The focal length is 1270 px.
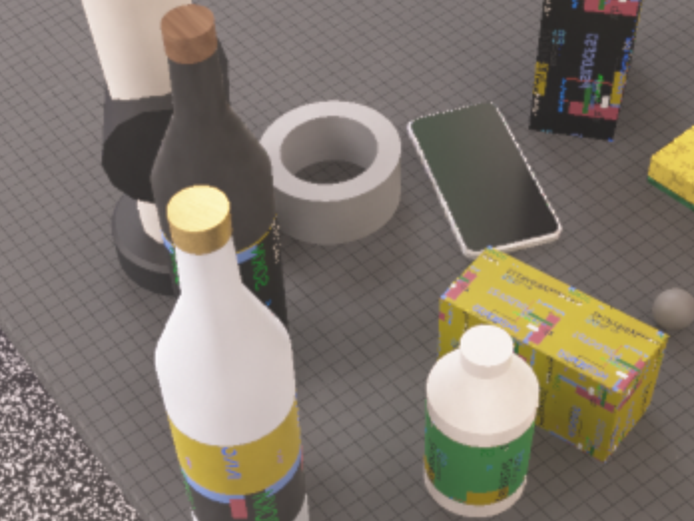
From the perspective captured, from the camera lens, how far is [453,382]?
77.1 cm

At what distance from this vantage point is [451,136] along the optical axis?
1.068 metres

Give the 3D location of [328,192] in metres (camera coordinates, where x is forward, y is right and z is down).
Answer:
(0.976, -0.015, -0.051)

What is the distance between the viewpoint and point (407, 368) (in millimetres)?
924

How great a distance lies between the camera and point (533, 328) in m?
0.842

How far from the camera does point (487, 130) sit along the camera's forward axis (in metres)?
1.071

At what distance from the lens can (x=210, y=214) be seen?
24.17 inches

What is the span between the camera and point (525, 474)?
2.748 feet

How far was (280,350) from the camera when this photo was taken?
0.690 m

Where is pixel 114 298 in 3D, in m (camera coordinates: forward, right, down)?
(0.977, -0.179, 0.028)

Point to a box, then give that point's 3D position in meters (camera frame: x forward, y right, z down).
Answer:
[593,8], at (0.980, 0.177, -0.181)
